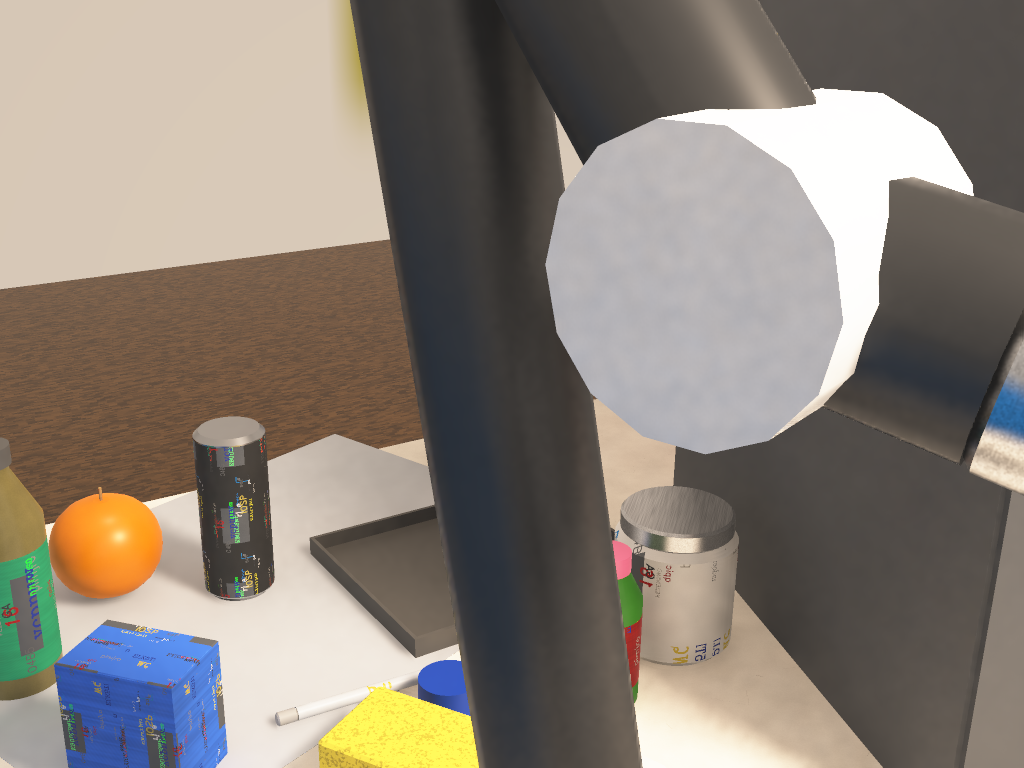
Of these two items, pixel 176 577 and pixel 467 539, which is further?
pixel 176 577

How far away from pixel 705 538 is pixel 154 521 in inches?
16.49

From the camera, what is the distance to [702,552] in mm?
805

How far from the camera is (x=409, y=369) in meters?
4.176

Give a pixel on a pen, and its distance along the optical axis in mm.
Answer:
(343, 699), 780 mm

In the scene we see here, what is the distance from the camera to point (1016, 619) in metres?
0.628

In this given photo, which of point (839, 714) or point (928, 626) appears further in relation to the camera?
point (839, 714)

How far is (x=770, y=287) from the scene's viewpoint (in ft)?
0.946

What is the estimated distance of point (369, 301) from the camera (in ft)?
16.293

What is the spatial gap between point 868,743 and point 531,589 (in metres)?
0.405

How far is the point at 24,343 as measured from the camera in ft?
14.404

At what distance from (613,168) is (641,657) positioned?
0.588 m

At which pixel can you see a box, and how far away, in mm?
(142, 699), 673 mm

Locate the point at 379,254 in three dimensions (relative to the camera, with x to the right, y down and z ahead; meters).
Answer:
(-0.638, -0.624, 5.724)

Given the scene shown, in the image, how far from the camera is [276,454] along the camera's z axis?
346.5cm

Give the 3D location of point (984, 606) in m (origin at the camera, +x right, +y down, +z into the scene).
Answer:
(0.248, 0.117, 0.625)

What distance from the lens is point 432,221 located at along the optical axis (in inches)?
16.33

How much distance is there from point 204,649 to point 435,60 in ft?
1.409

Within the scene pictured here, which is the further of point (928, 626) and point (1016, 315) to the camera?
point (928, 626)
